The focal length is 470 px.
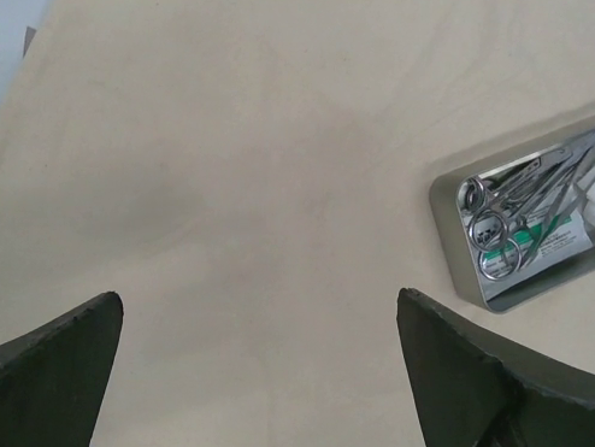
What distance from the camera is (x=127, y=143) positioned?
0.813 ft

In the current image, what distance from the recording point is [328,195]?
281 millimetres

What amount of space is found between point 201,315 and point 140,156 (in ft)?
0.32

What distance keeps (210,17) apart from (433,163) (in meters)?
0.16

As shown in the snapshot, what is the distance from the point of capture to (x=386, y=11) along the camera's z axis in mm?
274

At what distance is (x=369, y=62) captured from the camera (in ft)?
0.91

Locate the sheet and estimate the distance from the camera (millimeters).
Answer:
(253,106), 263 millimeters

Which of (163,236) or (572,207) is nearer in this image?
(163,236)

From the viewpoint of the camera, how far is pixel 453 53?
289mm

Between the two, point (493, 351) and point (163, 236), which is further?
point (163, 236)

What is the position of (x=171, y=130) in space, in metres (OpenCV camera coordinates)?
(-0.069, -0.050, 0.253)

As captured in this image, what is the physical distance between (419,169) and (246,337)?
0.15 metres

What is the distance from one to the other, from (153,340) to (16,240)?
9.1cm

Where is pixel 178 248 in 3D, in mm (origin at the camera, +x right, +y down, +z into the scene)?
(-67, 14, 263)

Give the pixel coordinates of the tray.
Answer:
(449, 206)

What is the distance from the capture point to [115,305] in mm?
143

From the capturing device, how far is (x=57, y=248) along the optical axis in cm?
24.5

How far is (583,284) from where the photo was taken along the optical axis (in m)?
0.34

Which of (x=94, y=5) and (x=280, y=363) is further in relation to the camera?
(x=280, y=363)
